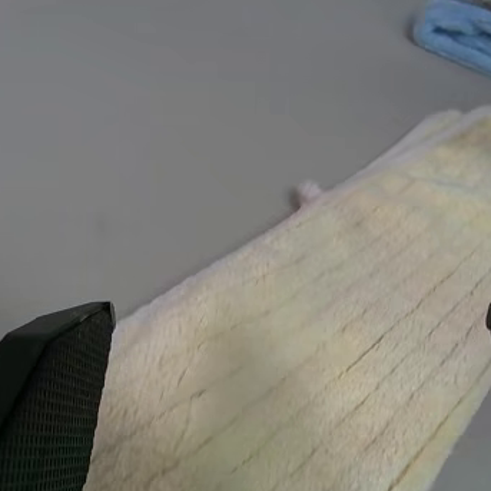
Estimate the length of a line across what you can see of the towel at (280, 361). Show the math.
Actual span ~ 11.9 cm
Opposite edges: (166, 293), (443, 459)
Span in the image = sqrt((443 - 166)**2 + (459 - 293)**2) = 323 px
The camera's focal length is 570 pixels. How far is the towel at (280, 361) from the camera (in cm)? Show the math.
Depth = focal length * actual span / span in the image = 570 * 11.9 / 323 = 21.0 cm
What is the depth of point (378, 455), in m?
0.190
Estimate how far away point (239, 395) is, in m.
0.190
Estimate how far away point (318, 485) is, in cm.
17.5
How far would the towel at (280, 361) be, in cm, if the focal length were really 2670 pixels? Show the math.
Depth = focal length * actual span / span in the image = 2670 * 11.9 / 323 = 98.4 cm
